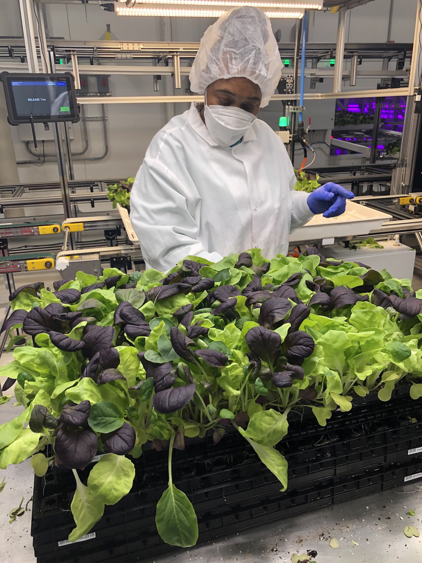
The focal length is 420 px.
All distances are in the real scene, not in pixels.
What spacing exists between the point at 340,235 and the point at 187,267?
1524 millimetres

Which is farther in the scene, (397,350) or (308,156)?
(308,156)

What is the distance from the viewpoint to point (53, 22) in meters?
4.60

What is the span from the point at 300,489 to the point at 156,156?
3.70 ft

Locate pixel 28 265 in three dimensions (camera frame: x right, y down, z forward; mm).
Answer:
(-838, -73, 1930)

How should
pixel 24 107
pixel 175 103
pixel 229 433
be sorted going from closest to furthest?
pixel 229 433
pixel 24 107
pixel 175 103

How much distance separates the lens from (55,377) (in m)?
0.69

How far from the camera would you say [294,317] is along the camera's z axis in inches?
27.1

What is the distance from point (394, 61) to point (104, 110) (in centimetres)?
418

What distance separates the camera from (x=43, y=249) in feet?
14.0

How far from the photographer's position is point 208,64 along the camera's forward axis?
4.63 ft

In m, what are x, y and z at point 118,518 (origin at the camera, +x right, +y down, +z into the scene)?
(-0.14, 0.36, 0.64)

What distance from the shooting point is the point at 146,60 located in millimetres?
4988

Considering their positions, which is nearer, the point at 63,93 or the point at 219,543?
the point at 219,543

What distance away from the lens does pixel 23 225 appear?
7.47ft

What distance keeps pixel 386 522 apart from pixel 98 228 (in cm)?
209

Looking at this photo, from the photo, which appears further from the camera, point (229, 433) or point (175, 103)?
point (175, 103)

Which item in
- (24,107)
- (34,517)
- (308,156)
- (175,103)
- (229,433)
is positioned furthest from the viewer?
(308,156)

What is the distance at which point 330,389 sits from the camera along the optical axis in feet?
2.14

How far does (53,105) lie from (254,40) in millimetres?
1082

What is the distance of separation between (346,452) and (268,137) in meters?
1.26

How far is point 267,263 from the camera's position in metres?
1.05

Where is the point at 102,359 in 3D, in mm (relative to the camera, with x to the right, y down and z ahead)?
(-162, 115, 624)
